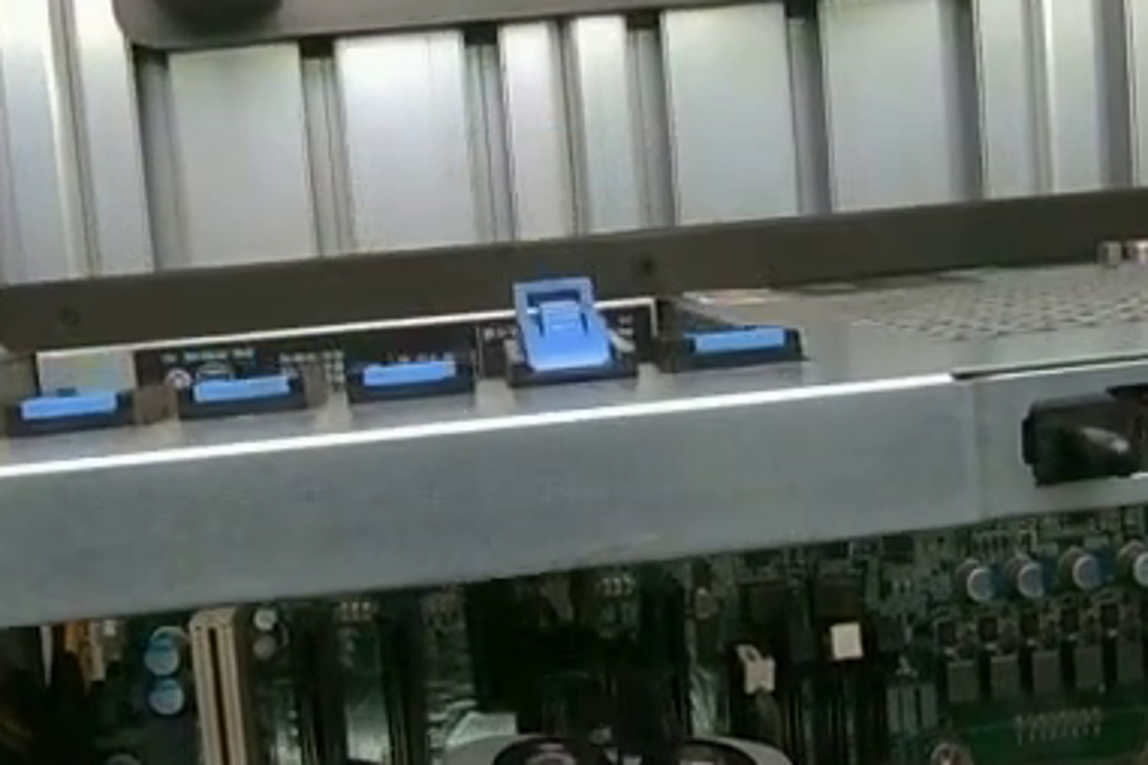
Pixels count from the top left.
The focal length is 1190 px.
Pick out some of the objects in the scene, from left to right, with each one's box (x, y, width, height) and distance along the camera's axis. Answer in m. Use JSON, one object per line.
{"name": "blue plastic clip", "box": [18, 392, 103, 33], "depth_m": 0.143}
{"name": "blue plastic clip", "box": [190, 370, 102, 37], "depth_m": 0.144}
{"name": "blue plastic clip", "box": [359, 355, 99, 34], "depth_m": 0.145}
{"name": "blue plastic clip", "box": [515, 277, 100, 99], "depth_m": 0.159}
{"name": "blue plastic clip", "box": [687, 325, 102, 33], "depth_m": 0.148}

